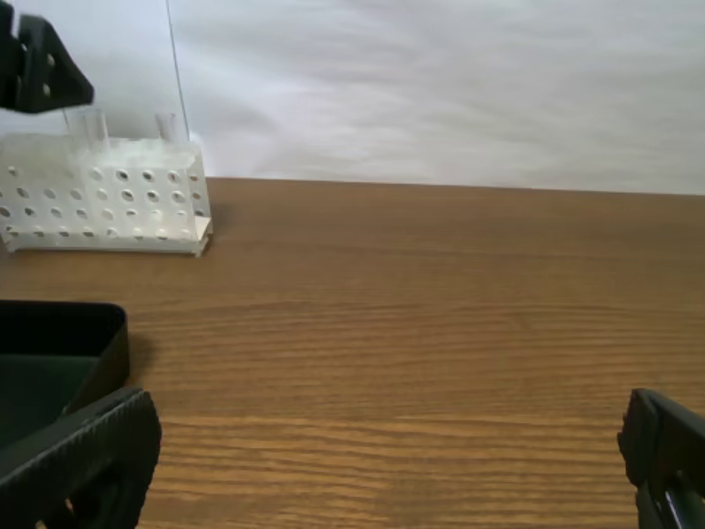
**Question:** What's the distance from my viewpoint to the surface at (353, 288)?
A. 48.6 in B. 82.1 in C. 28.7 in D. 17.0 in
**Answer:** D.

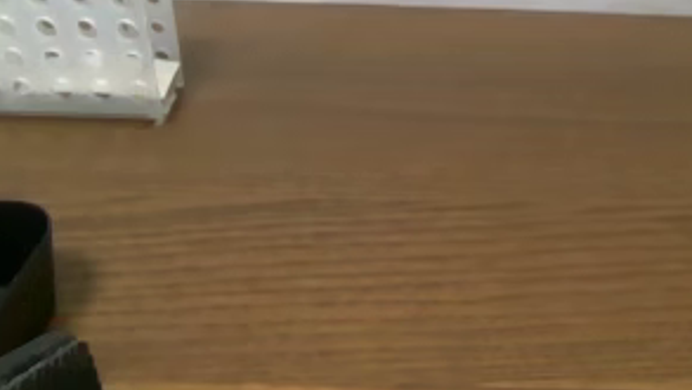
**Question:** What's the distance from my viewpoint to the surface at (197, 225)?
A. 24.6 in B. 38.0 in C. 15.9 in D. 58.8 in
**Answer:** C.

